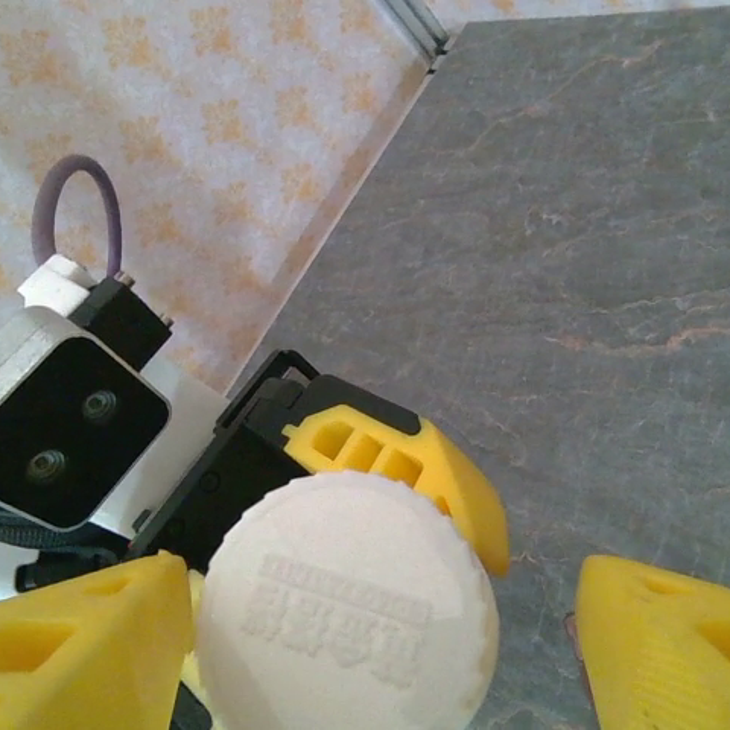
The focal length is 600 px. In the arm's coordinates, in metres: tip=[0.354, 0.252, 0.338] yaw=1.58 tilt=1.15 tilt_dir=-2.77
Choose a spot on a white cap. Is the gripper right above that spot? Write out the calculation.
White cap: pixel (347, 616)
Going straight down, the gripper lands at: (384, 583)
Gap right in the image: about 0.004 m
Gap up in the image: about -0.007 m
Image right, in the arm's axes = (cos(yaw), sin(yaw)) = (cos(1.58), sin(1.58)) = (-0.009, 1.000)
Image up, in the arm's axes = (-sin(yaw), cos(yaw)) = (-1.000, -0.009)
Move = gap right * image right + gap up * image up = 0.004 * (-0.009, 1.000) + (-0.007) * (-1.000, -0.009) = (0.007, 0.004) m
Target = tip + move = (0.354, 0.252) + (0.007, 0.004) = (0.361, 0.256) m
Length of the move = sqrt(0.007^2 + 0.004^2) = 0.008 m
Lined up (within 0.02 m)? 0.008 < 0.02, so yes
